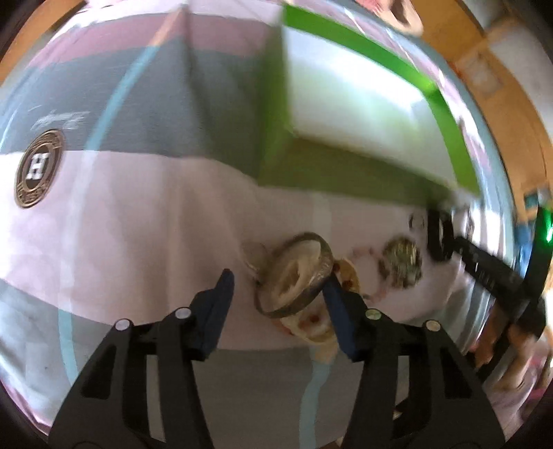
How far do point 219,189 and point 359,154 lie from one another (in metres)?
0.107

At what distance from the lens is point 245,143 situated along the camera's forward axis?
0.175 m

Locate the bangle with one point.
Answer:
[296, 275]

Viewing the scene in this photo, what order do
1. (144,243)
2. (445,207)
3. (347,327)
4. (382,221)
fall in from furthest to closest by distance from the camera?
1. (445,207)
2. (382,221)
3. (144,243)
4. (347,327)

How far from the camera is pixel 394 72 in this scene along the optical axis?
0.758 ft

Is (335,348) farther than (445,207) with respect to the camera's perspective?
No

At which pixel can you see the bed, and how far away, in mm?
[121,221], 130 mm

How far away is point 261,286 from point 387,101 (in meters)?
0.336

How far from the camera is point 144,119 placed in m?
0.149

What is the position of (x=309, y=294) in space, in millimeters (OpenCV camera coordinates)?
(17, 39, 106)

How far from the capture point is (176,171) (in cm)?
15.2

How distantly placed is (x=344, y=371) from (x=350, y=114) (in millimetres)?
288

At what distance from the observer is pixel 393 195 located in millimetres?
205

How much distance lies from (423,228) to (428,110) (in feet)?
0.793

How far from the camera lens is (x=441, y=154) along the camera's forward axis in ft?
0.897

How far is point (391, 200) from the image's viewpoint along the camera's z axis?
217 mm

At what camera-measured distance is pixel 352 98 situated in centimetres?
24.0

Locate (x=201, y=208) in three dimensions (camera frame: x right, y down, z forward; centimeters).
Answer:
(-5.6, -0.9, 15.3)

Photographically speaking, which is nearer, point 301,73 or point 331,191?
point 331,191

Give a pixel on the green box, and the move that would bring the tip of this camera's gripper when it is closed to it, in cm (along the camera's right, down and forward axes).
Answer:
(332, 166), offset (4.2, -7.4, 1.9)
